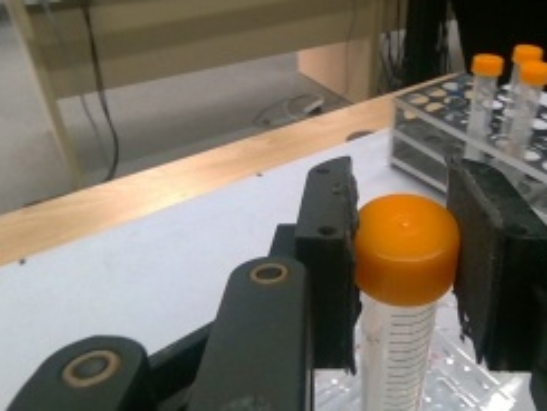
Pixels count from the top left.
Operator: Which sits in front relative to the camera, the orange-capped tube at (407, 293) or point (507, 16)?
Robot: the orange-capped tube at (407, 293)
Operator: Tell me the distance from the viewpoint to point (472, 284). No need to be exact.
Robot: about 8 centimetres
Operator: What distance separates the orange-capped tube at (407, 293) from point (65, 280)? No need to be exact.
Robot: about 33 centimetres
